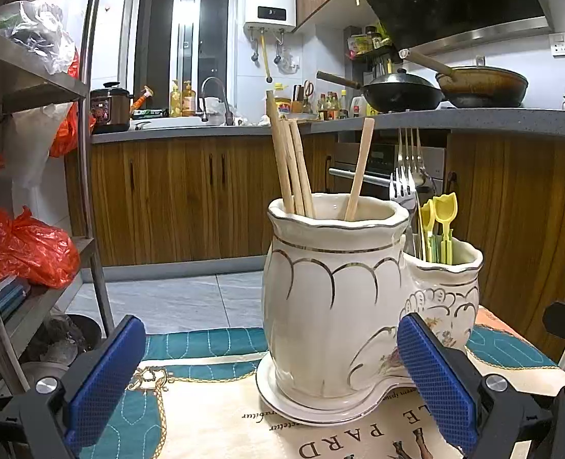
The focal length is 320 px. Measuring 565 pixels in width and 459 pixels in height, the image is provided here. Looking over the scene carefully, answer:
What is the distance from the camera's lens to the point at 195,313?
51.34 inches

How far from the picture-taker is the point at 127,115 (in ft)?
4.926

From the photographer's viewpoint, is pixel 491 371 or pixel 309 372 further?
pixel 491 371

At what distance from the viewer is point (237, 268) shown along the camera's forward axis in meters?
1.706

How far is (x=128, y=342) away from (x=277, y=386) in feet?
0.490

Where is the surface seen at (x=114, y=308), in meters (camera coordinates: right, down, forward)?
(-0.764, 0.361, 1.268)

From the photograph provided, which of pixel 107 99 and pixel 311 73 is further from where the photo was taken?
pixel 311 73

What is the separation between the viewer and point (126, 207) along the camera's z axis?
1.444m

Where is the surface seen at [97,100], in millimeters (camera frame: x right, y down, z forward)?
(-956, -681, 1340)

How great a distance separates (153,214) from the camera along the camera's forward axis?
4.903 ft

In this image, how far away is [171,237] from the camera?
1556 mm

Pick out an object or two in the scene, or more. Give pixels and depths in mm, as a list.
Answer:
- ceramic holder (334,301): 158 mm

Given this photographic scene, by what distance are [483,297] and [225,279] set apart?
51.50 inches

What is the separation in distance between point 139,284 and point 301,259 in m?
1.578

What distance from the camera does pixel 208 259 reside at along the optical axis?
5.405ft

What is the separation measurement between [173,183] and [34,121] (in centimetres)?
86.0

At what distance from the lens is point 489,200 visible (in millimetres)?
537

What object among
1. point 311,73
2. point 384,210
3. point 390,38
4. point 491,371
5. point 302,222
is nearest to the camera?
point 302,222
